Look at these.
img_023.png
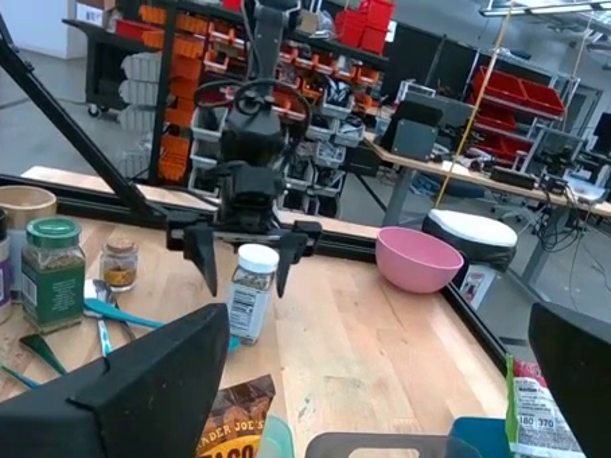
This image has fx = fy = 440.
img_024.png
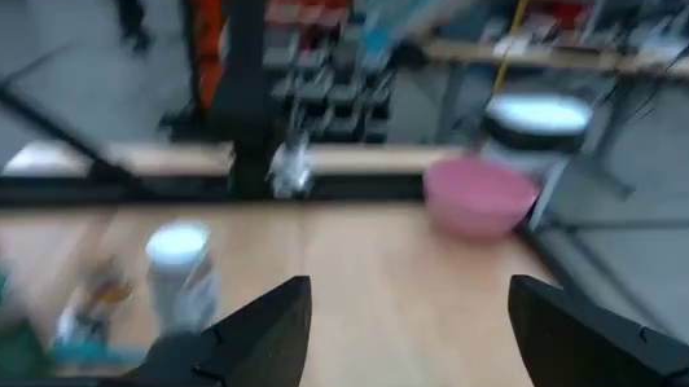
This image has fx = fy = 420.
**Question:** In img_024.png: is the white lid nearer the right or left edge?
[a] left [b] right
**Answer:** [a] left

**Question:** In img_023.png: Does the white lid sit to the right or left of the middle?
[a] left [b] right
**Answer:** [b] right

